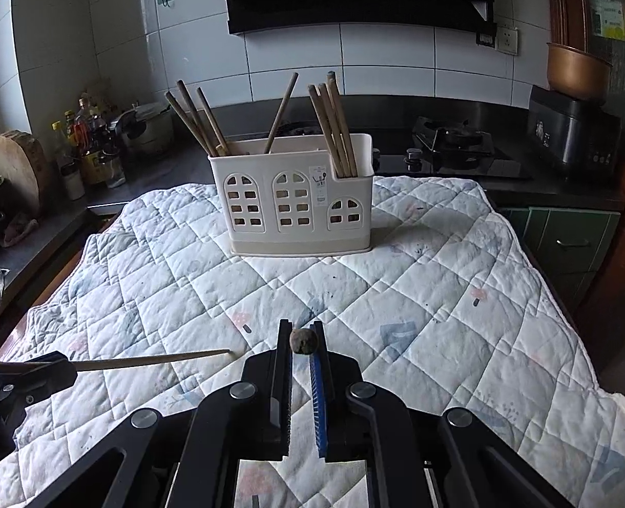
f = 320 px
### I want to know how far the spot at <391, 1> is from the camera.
73.8 centimetres

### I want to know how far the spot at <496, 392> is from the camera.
23.2 centimetres

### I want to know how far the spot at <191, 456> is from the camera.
5.5 centimetres

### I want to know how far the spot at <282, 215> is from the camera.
38.6 centimetres

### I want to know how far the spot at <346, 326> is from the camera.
31.9 centimetres

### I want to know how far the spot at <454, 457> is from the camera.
5.7 centimetres

